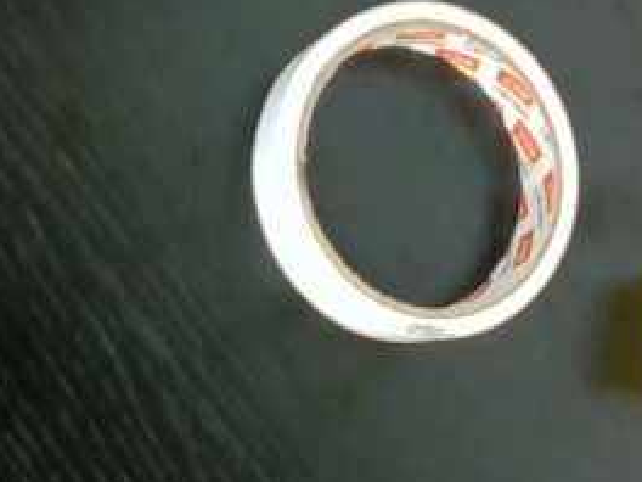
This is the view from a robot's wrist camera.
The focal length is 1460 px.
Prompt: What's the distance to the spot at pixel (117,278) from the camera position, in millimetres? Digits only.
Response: 411

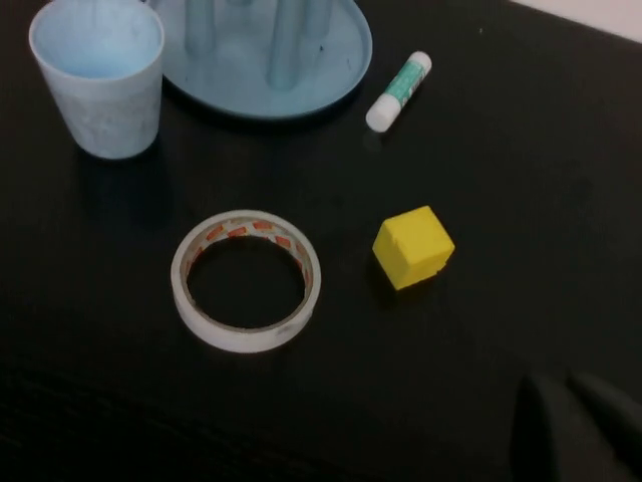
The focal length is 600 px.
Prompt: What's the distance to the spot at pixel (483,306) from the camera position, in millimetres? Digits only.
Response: 452

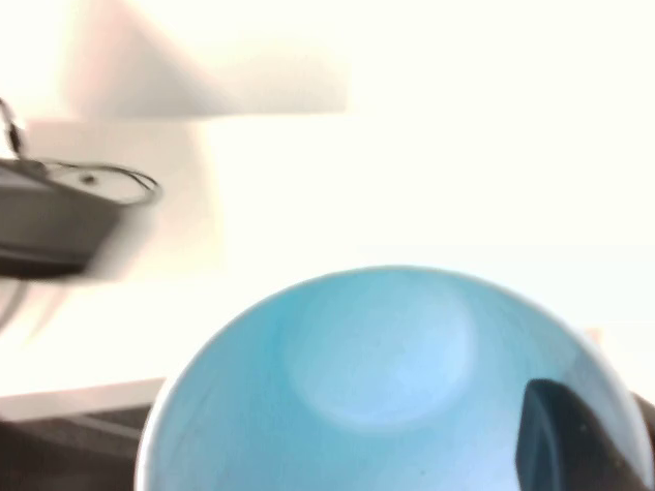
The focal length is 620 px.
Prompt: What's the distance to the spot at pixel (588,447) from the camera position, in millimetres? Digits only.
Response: 88

